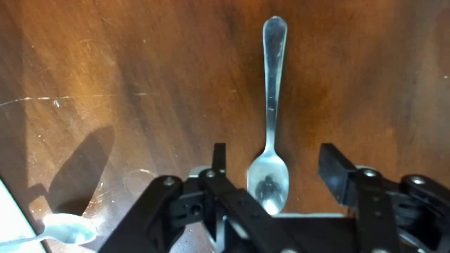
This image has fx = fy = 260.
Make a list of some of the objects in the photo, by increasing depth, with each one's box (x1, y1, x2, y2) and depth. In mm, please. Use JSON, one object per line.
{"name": "silver metal spoon", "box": [247, 16, 289, 214], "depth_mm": 182}
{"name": "silver metal spoon", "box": [0, 213, 97, 252], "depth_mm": 216}

